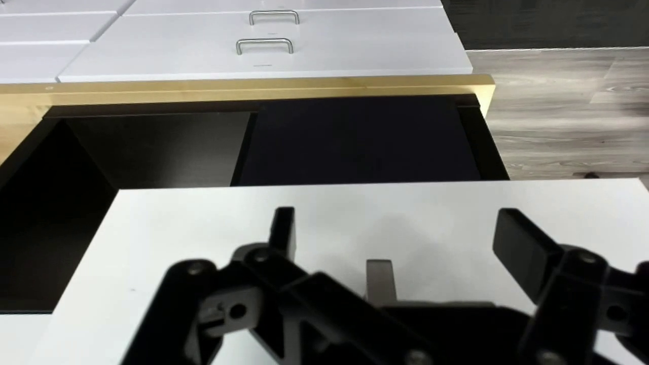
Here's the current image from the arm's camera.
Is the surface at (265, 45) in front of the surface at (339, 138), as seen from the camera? nope
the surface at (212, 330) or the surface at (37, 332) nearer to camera the surface at (212, 330)
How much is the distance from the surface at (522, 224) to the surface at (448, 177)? 13.9 inches
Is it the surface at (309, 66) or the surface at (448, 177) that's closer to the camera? the surface at (448, 177)
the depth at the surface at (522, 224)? 5.6 inches
